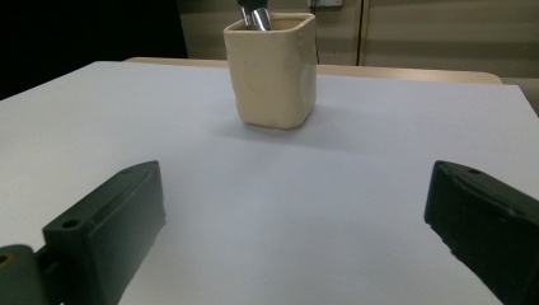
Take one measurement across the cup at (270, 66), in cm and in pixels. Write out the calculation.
Actual size ≈ 10.3 cm
Endpoints: (269, 31), (273, 128)
Size in pixels = √((273 - 269)² + (128 - 31)²) = 97 px
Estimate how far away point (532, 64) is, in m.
1.199
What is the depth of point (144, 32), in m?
1.185
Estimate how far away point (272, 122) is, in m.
0.312
